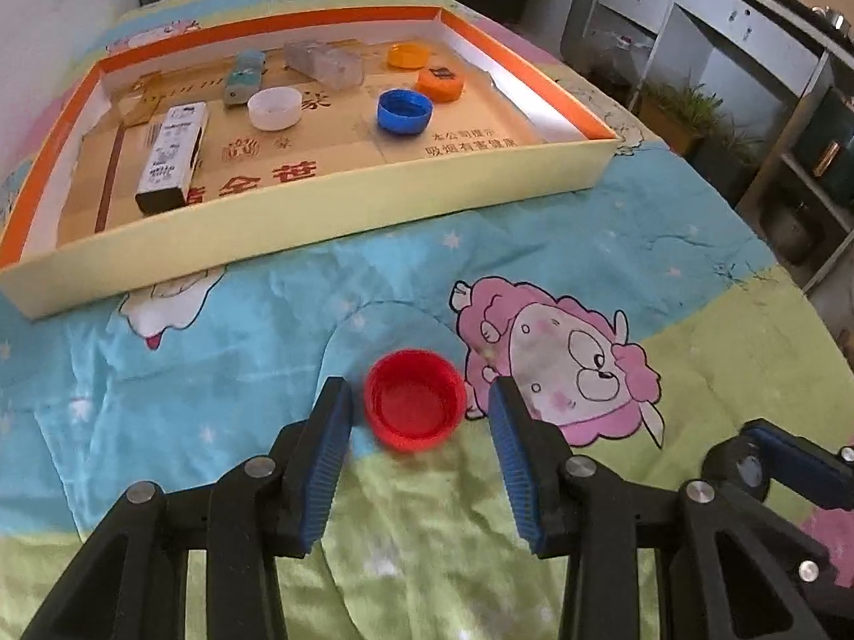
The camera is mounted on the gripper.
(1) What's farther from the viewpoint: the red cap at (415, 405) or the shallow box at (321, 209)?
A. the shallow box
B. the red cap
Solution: A
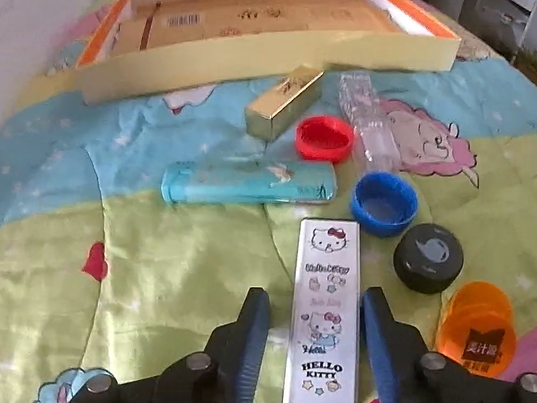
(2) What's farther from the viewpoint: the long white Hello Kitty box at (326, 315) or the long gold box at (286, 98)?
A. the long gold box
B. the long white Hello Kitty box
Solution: A
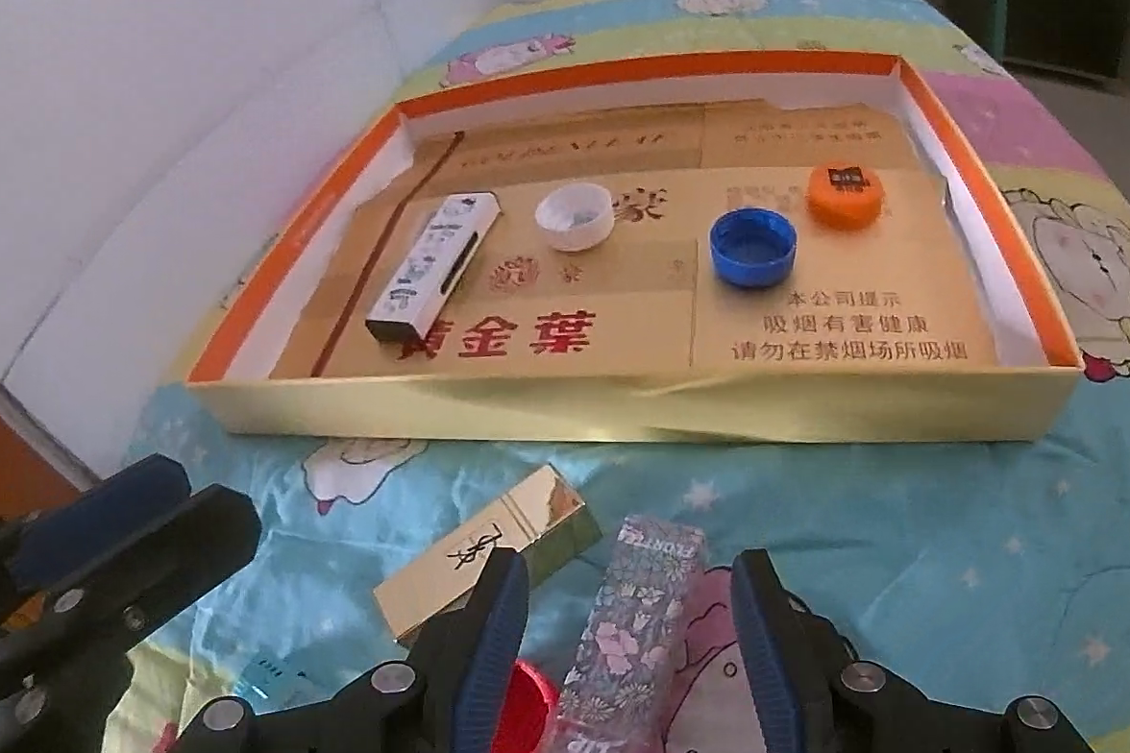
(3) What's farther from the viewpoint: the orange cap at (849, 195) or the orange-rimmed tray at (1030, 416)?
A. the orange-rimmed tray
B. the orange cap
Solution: B
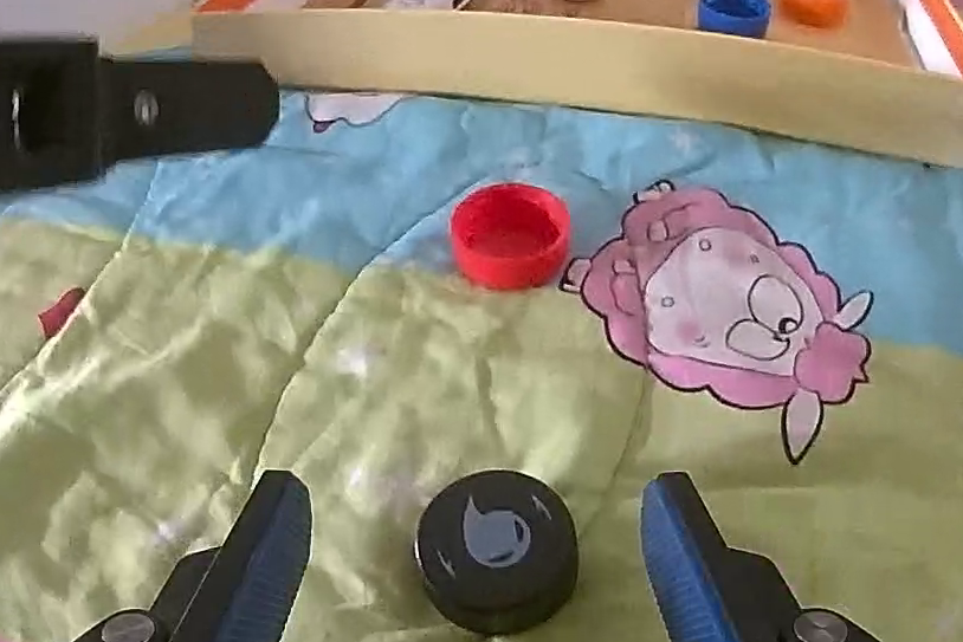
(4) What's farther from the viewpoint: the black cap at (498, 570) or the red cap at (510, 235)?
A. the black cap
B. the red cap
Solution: B
